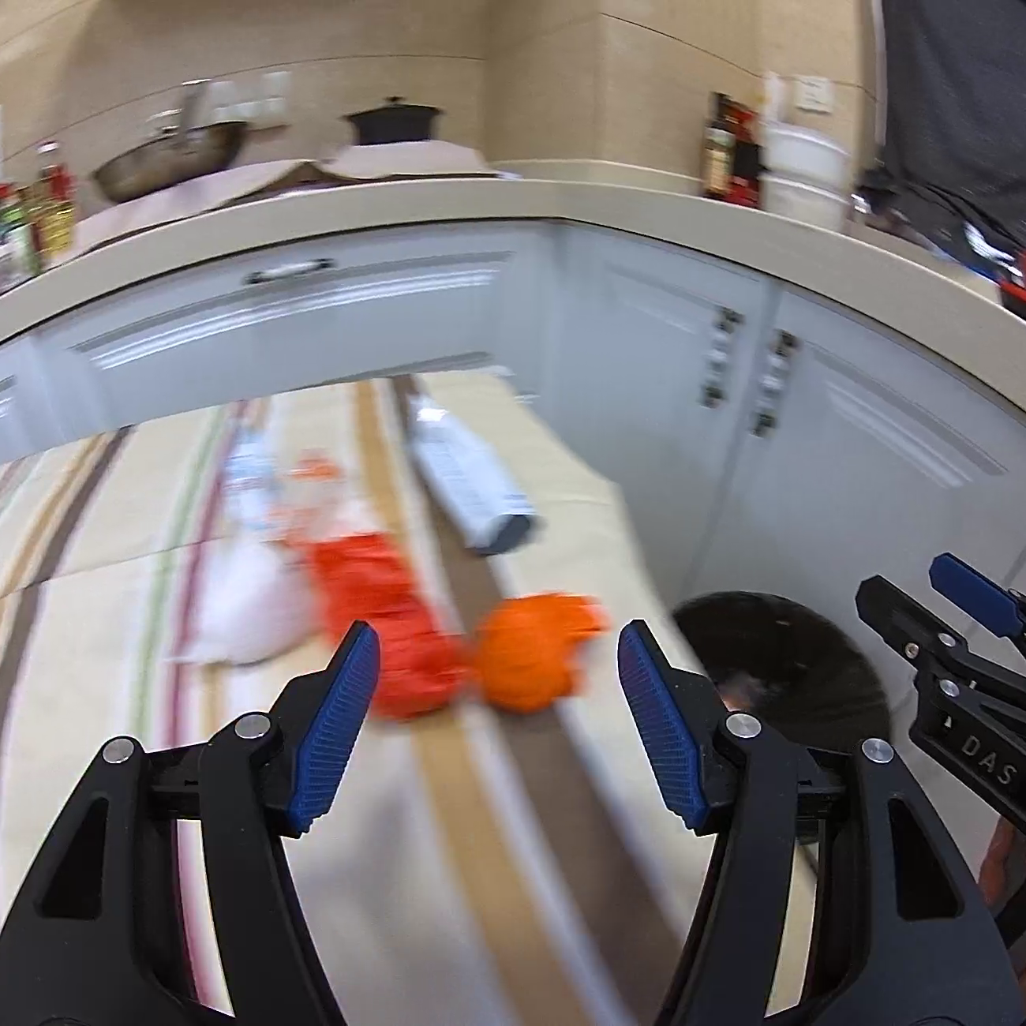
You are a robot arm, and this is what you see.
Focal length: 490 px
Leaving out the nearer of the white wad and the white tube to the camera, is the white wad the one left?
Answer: no
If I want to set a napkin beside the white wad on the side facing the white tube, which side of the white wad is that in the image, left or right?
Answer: right
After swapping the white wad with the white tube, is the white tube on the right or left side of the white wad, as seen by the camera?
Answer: left
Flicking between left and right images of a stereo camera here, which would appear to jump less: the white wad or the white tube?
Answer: the white tube
